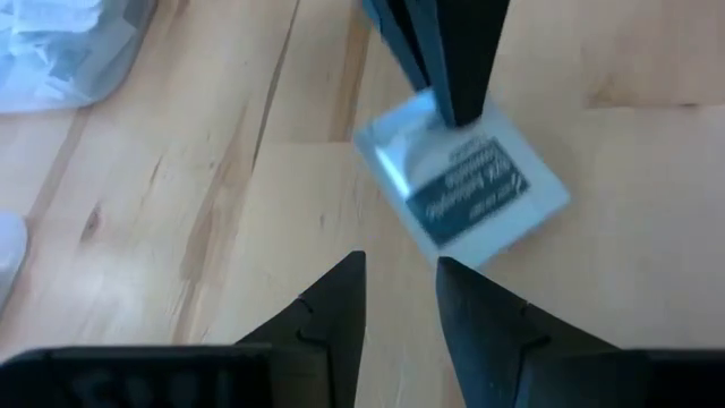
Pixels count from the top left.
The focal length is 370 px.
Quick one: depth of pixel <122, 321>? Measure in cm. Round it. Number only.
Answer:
15
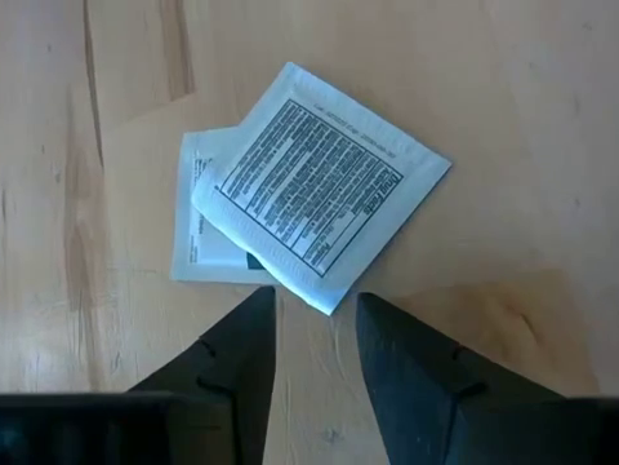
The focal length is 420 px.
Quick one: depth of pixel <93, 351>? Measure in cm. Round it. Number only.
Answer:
14
